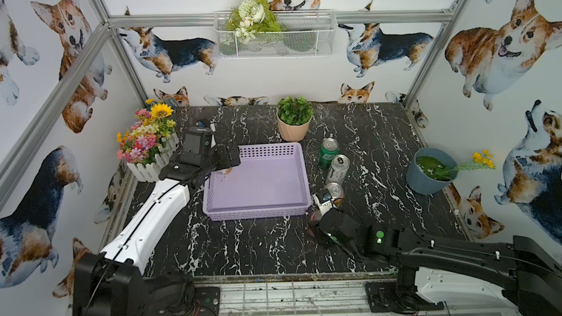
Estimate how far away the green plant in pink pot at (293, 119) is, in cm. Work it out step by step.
Actual size ≈ 12.8 cm
Opposite edges: (276, 119), (310, 119)
Size in the image = 310 − 276 = 34 px
Focal length ≈ 270 px
Depth = focal length × actual size ÷ size in the image = 270 × 12.8 ÷ 34 = 101.6 cm
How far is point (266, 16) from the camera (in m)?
0.80
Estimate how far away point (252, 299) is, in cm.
76.4
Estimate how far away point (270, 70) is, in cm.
112.8
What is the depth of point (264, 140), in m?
1.12
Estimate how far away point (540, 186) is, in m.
0.68
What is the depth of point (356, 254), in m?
0.59
